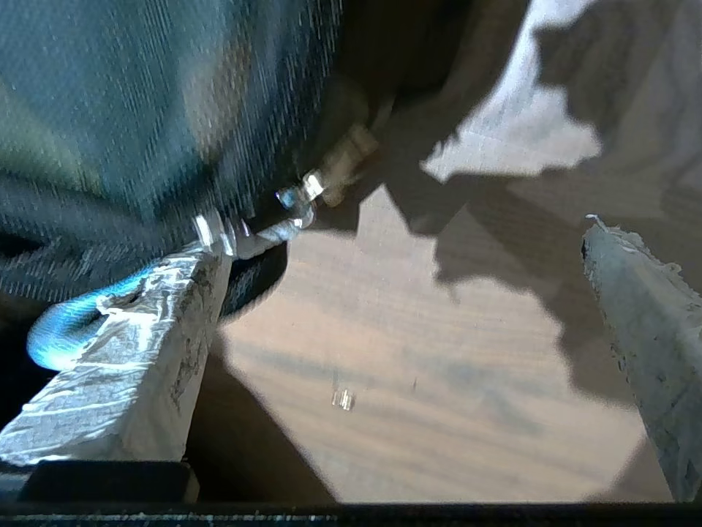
Query: Estimate how far the point at (604, 427) lies from the point at (22, 449) in the physical scene. A rough figure will do. Don't use digits.
Result: Thirty centimetres.
Query: Give me the direct distance from the point at (560, 379) to the point at (599, 200). A rough figure will do. Don't use digits.
Result: Eleven centimetres.
Query: Which is at a greater distance from the camera, the point at (22, 449) or the point at (559, 300)?
Result: The point at (559, 300).
Query: Give me the direct distance from the point at (306, 314) to the point at (354, 194). A rough figure will do. Don't use digits.
Result: Nine centimetres.
Query: What's the depth of the point at (306, 314) in this frame? A rough figure will do. Don't use digits.
Result: Thirty-one centimetres.
Query: How far away does the point at (354, 194) sit from the point where this was shot? A rough figure will do. Don't use digits.
Result: Twenty-six centimetres.
